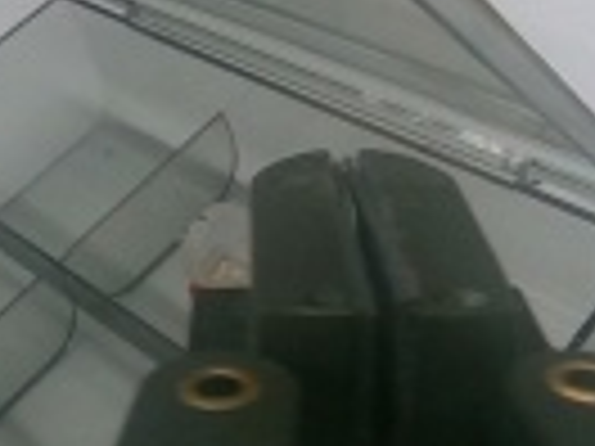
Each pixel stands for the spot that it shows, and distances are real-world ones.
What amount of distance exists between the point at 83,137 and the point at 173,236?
6.1 centimetres

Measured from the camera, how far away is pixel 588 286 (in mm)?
191

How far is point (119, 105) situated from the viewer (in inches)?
11.92

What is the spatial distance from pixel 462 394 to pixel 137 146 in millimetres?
225

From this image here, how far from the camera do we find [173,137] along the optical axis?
289mm

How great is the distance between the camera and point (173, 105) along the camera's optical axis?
0.911 feet

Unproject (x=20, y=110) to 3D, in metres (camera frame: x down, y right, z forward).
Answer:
(-0.032, -0.080, 0.280)

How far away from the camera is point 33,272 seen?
259 mm

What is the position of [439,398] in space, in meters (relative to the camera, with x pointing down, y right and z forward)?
(0.014, 0.012, 0.080)

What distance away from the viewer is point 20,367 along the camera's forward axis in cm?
23.9

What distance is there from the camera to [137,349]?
242 millimetres

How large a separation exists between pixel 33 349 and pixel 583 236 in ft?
0.442

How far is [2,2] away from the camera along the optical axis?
370 millimetres

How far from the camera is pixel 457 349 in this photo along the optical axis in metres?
0.080

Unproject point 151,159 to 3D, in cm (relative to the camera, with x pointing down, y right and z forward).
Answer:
(-1.9, -4.3, 28.9)

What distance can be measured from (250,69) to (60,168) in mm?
86
